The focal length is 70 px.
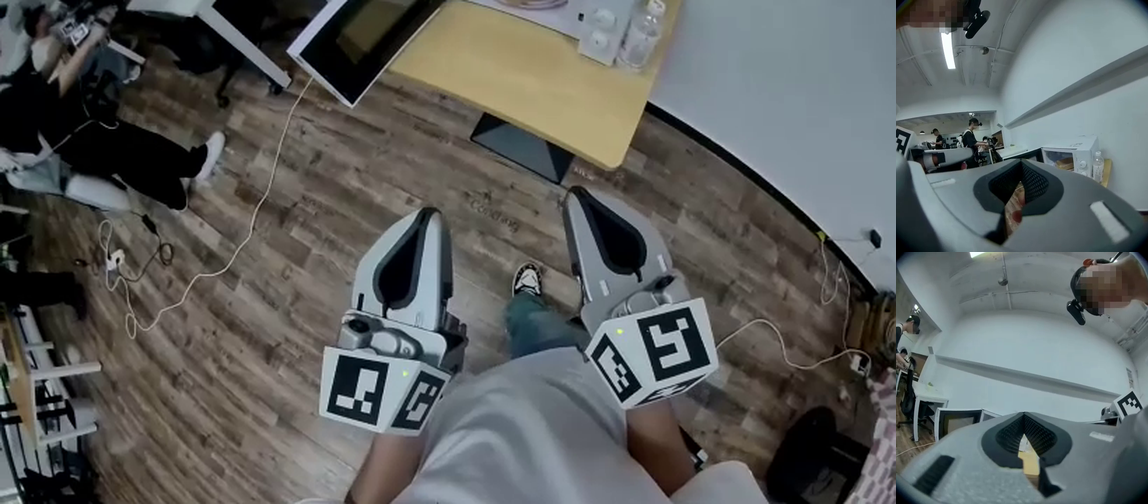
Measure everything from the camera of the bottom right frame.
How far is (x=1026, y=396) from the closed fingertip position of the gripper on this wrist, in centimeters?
90.8

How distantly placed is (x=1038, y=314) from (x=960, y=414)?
6.755 ft

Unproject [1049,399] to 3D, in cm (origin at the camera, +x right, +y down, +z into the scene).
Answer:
(37.4, 30.0, 96.4)

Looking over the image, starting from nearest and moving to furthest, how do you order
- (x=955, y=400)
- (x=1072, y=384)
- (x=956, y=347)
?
(x=1072, y=384)
(x=955, y=400)
(x=956, y=347)

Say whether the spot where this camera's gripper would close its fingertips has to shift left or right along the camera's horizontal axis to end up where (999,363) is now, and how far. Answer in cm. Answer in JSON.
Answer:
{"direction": "left", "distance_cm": 31.2}

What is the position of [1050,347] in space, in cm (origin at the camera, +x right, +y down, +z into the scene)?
(42.5, -45.2, 100.8)

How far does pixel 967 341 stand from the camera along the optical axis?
1.189 metres

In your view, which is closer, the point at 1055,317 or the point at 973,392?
the point at 973,392

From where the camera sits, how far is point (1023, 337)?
43.45 inches

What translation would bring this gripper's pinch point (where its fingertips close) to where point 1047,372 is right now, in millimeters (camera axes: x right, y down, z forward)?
(319, -123, 792)

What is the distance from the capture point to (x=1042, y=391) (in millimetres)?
1005

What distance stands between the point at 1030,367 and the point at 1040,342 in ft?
1.508

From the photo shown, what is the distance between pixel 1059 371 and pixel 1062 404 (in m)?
0.456

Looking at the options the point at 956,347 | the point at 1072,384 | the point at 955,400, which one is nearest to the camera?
the point at 1072,384

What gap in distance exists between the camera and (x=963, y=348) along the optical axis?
44.83 inches

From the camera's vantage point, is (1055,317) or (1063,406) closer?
(1063,406)

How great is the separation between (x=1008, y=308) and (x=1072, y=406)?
2.545 metres

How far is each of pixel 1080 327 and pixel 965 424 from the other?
2.283m

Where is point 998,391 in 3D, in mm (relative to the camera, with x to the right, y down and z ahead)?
(-337, 190, 1034)

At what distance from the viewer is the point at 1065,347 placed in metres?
0.993

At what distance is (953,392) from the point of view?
1045mm

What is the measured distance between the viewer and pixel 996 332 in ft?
3.913

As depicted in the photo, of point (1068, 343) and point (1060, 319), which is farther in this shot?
point (1060, 319)

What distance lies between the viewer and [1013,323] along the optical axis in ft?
4.096

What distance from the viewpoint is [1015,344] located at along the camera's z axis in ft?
3.488

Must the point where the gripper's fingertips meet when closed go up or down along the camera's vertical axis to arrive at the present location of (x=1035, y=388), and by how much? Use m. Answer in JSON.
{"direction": "down", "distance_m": 0.096}

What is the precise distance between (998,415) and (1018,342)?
102.0 centimetres
